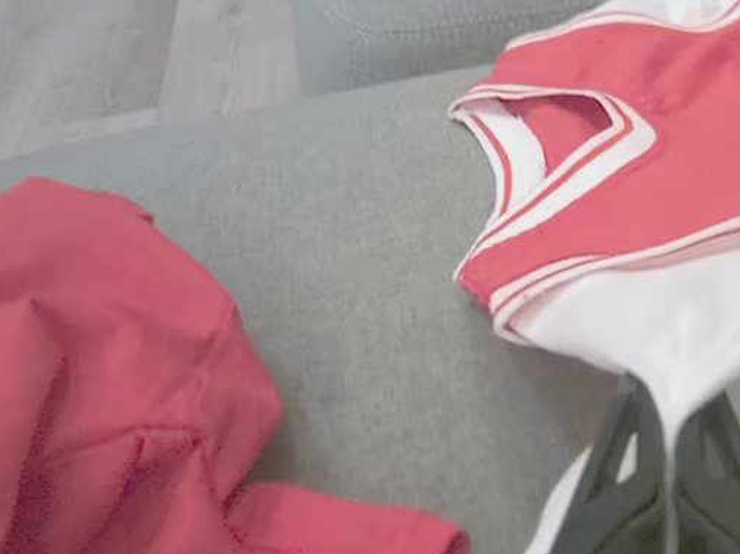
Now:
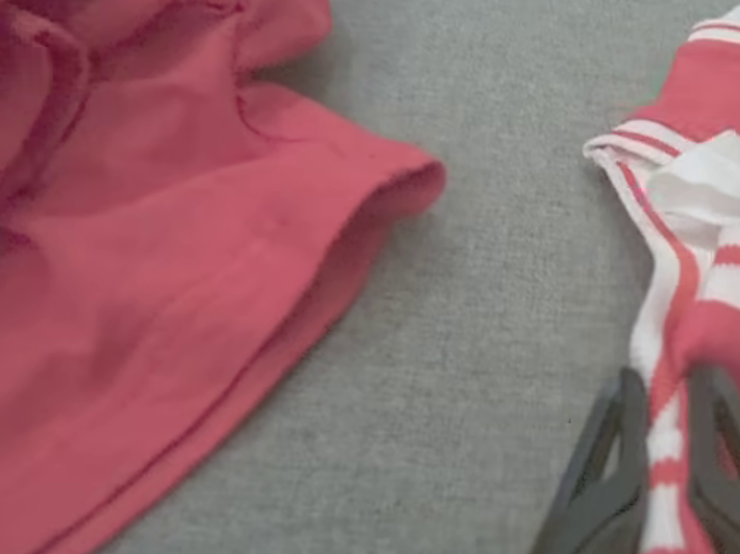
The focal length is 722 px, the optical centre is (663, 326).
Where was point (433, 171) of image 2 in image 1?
[459, 540]
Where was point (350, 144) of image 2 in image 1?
[363, 536]
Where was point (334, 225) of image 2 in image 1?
out of view
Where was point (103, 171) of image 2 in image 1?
out of view
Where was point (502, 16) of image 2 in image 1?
[418, 278]
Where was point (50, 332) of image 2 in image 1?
out of view
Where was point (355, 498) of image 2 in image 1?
out of view
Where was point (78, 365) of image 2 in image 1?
out of view
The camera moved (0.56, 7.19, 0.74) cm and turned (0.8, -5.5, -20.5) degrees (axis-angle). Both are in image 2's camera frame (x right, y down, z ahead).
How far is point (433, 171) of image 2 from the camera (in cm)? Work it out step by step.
Match in image 1: (459, 540)
Lens distortion: small
Corrected for the turn = (459, 540) rotated by (-0.8, 5.5, 20.5) degrees = (468, 474)
Parallax in y = 474 - 171 = 303 px
Pixels from centre = 474 - 326 = 148 px
Depth = (focal length * move down - pixels from centre * move ahead) / parallax = (722 * 7.19 - 148 * 0.74) / 303 = (5191.18 - 109.52) / 303 = 5081.66 / 303 = 16.8 cm
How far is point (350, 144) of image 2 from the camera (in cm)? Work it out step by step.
Match in image 1: (363, 536)
Lens distortion: small
Corrected for the turn = (363, 536) rotated by (-0.8, 5.5, 20.5) degrees = (386, 436)
Parallax in y = 436 - 144 = 292 px
Pixels from centre = 436 - 326 = 110 px
Depth = (focal length * move down - pixels from centre * move ahead) / parallax = (722 * 7.19 - 110 * 0.74) / 292 = (5191.18 - 81.4) / 292 = 5109.78 / 292 = 17.5 cm
